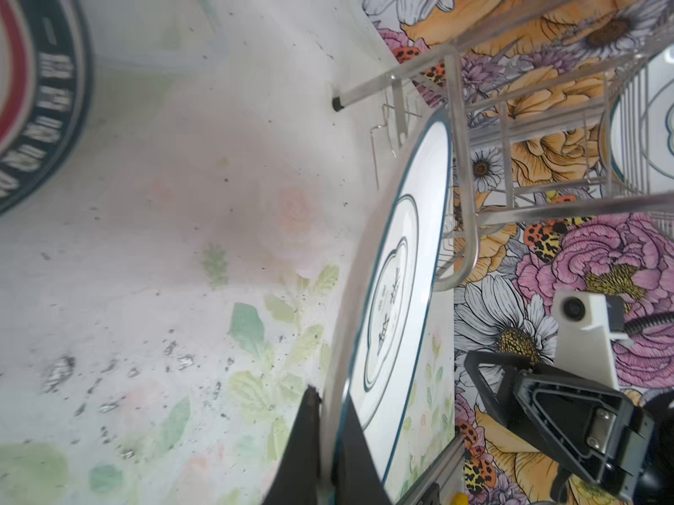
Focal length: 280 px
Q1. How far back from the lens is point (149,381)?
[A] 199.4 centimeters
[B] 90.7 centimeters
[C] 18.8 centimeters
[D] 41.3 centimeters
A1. C

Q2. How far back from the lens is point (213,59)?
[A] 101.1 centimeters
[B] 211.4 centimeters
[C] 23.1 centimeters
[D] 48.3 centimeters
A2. C

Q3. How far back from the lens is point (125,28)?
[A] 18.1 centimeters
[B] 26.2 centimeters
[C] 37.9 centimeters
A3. A

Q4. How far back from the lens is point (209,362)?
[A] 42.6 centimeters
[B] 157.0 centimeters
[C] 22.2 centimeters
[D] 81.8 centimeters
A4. C

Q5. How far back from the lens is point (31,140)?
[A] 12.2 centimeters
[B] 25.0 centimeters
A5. A

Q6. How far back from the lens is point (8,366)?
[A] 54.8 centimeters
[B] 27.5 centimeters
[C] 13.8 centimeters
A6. C

